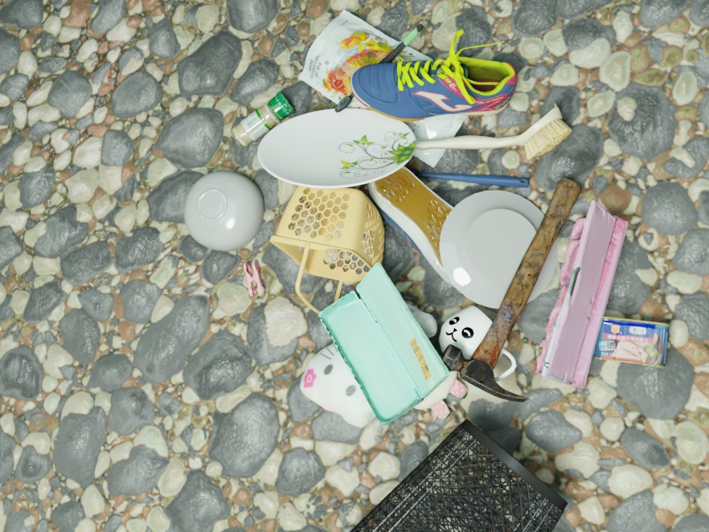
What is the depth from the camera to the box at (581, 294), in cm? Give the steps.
Edge pixels: (604, 208), (558, 381)
Actual size across the view ≈ 23.5 cm
Size in pixels = √((604 − 558)² + (381 − 208)²) = 179 px
Focal length ≈ 740 px
Distance from the camera = focal length × actual size / size in pixels = 740 × 23.5 / 179 = 97.2 cm
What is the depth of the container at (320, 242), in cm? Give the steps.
Edge pixels: (316, 187), (316, 313)
Actual size across the view ≈ 18.2 cm
Size in pixels = 313 − 187 = 126 px
Distance from the camera = focal length × actual size / size in pixels = 740 × 18.2 / 126 = 106.9 cm
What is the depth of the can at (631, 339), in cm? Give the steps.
Edge pixels: (598, 337), (667, 346)
Actual size across the view ≈ 9.4 cm
Size in pixels = √((667 − 598)² + (346 − 337)²) = 70 px
Distance from the camera = focal length × actual size / size in pixels = 740 × 9.4 / 70 = 99.4 cm
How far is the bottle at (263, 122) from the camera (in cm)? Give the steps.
Edge pixels: (235, 140), (289, 101)
Actual size across the view ≈ 10.9 cm
Size in pixels = √((289 − 235)² + (140 − 101)²) = 67 px
Distance from the camera = focal length × actual size / size in pixels = 740 × 10.9 / 67 = 120.4 cm
